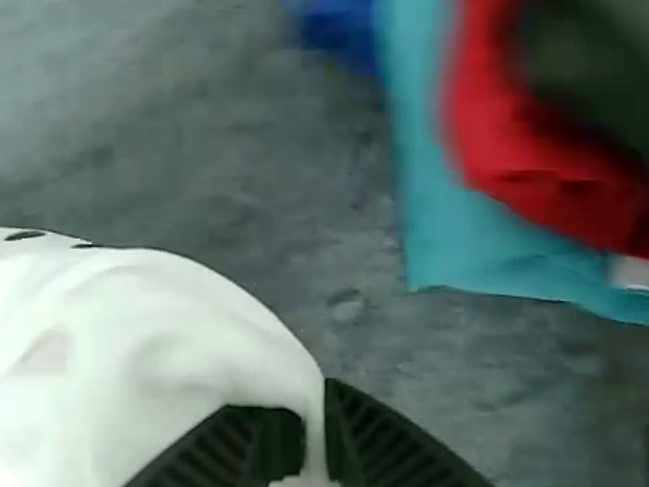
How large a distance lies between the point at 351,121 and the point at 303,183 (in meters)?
0.028

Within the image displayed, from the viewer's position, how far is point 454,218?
214mm

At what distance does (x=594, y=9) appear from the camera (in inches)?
5.40

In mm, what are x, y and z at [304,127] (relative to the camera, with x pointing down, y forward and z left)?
(-41, 239, 7)

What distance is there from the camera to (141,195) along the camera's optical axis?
9.36 inches

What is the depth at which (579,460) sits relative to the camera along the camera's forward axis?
227 mm

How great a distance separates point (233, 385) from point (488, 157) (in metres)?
0.084

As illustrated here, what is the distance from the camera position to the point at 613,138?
0.154 meters

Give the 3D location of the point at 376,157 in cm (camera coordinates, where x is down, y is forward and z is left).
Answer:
(-3.1, 23.8, -1.9)

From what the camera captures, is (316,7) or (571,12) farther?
(316,7)

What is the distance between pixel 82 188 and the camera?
23.8 centimetres

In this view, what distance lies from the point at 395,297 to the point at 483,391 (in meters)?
0.046

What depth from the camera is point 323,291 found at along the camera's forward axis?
23.4 centimetres

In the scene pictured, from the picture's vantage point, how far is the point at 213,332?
0.442 feet

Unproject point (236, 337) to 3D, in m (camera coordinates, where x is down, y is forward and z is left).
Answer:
(0.019, 0.134, 0.018)

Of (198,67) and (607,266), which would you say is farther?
(198,67)

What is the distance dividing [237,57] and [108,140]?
5.5cm

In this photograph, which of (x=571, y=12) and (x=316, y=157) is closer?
(x=571, y=12)

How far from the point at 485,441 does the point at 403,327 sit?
5.0 cm

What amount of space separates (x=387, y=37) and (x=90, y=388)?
0.130 metres

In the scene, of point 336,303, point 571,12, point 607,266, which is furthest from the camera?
point 336,303

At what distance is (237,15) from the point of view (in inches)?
9.54

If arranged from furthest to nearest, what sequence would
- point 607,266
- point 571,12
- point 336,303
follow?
point 336,303, point 607,266, point 571,12
